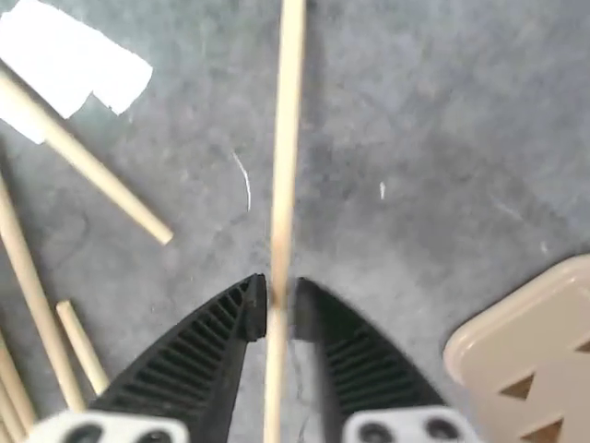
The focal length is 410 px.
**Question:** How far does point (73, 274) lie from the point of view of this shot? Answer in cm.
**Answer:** 14.8 centimeters

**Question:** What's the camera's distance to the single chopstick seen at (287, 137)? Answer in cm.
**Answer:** 12.1 centimeters

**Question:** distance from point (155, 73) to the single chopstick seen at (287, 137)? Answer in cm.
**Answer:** 4.1 centimeters

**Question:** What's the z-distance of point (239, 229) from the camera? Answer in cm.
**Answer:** 14.0 centimeters

